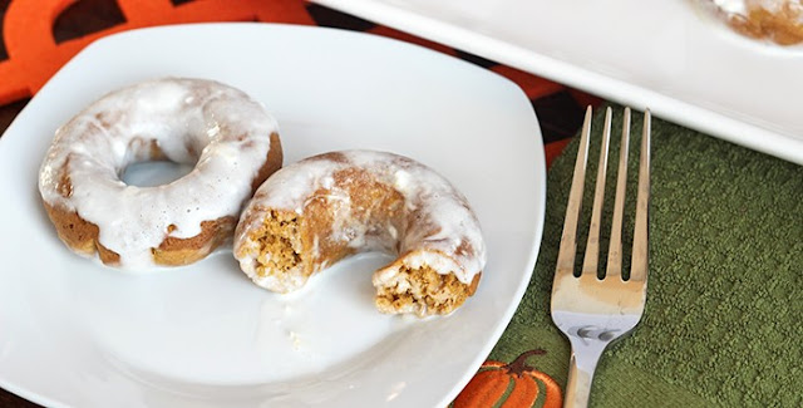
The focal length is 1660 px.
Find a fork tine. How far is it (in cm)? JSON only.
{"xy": [643, 207], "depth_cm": 47.7}
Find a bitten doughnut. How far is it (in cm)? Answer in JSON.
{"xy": [365, 221], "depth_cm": 46.9}
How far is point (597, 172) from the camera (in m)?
0.49
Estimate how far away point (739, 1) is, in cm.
52.7
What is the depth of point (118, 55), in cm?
53.9
